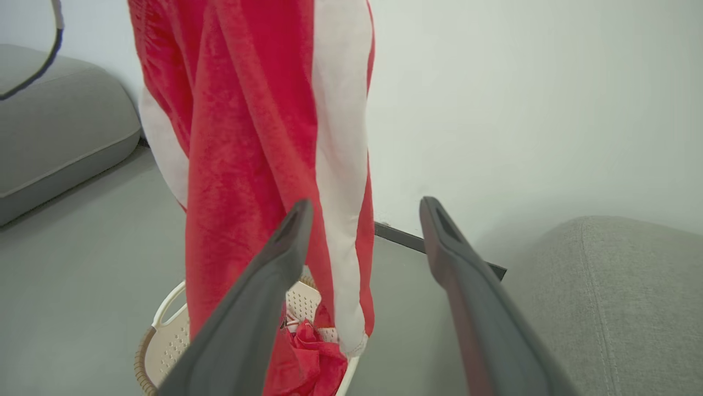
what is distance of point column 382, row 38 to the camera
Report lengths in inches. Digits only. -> 17.2
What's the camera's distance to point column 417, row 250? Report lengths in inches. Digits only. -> 23.2
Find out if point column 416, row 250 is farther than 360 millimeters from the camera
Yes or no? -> yes
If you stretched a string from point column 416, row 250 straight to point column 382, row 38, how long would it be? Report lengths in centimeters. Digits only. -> 40.3
